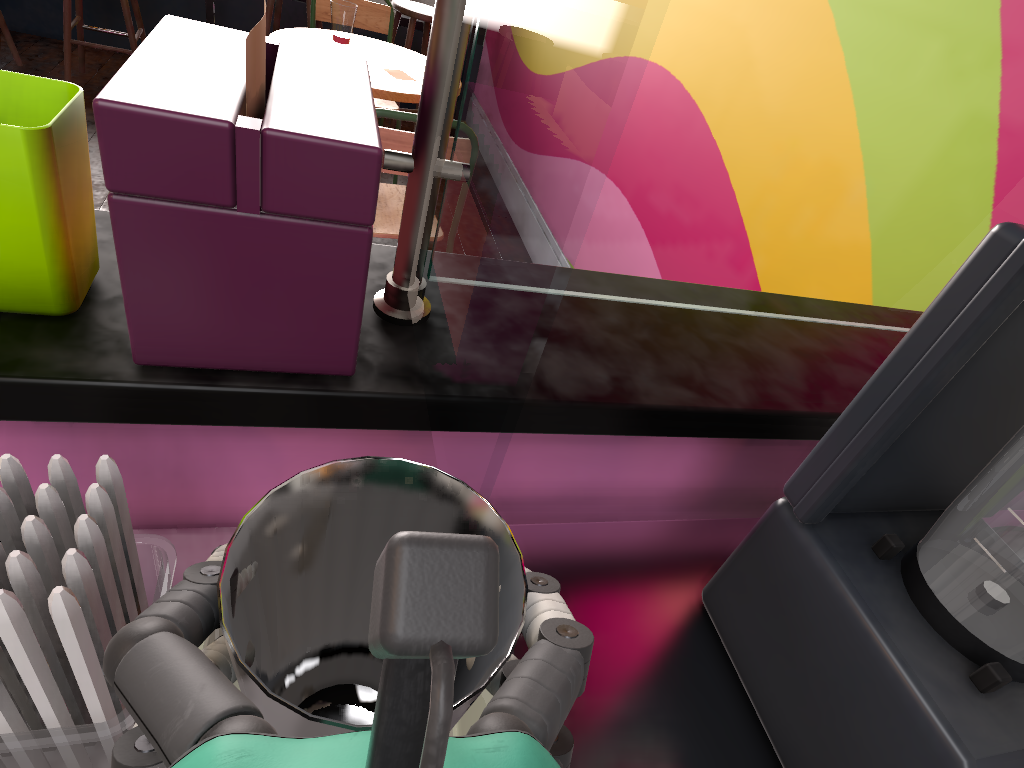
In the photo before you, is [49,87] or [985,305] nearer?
[985,305]

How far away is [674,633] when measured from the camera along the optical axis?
53.3cm

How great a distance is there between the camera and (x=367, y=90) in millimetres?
423

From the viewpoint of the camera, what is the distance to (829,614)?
427 mm

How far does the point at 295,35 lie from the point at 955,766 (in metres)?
2.644

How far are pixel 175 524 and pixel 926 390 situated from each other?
0.581m

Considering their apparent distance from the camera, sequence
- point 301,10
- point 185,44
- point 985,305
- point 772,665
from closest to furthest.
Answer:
point 985,305, point 185,44, point 772,665, point 301,10

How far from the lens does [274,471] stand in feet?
1.688

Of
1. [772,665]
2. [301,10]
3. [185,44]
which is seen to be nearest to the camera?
[185,44]

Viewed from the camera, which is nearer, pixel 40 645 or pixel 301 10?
pixel 40 645

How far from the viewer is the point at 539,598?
0.213 m

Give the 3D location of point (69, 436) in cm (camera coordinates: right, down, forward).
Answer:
(-32.2, 3.8, 44.5)

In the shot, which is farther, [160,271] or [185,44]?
[185,44]

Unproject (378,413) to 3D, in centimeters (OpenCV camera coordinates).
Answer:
(-10.0, 2.2, 45.6)

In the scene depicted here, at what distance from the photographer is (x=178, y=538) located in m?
0.525

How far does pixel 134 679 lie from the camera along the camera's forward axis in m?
0.148

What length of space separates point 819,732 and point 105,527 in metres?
0.476

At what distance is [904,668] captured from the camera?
38.2cm

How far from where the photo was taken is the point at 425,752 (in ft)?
0.266

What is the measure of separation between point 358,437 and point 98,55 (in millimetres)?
4324

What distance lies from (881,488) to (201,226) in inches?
19.67

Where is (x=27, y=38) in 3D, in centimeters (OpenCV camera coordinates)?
(-278.5, -198.6, 351.0)

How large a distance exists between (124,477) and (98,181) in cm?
266.3
